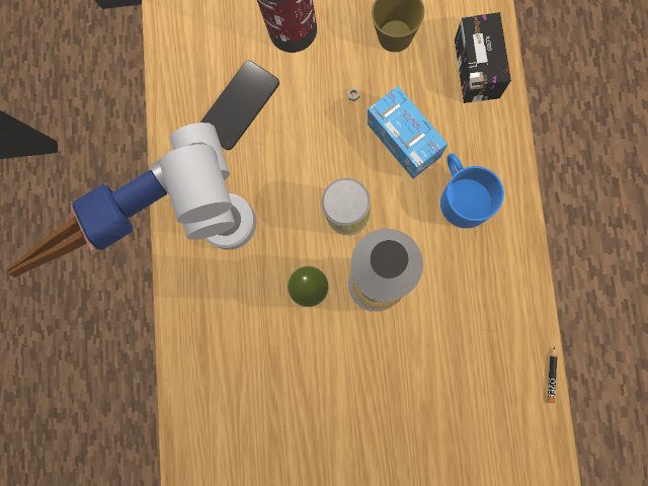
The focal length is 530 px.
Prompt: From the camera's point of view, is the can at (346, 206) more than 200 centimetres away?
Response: no

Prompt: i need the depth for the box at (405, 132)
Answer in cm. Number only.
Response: 83.7

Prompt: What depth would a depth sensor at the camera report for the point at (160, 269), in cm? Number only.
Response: 91.6

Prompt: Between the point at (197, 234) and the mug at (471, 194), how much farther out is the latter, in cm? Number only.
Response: 13.4

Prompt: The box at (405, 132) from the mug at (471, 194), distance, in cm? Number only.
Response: 16.0

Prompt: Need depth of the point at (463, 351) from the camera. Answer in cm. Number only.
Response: 86.0

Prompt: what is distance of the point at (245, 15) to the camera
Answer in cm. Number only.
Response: 96.4

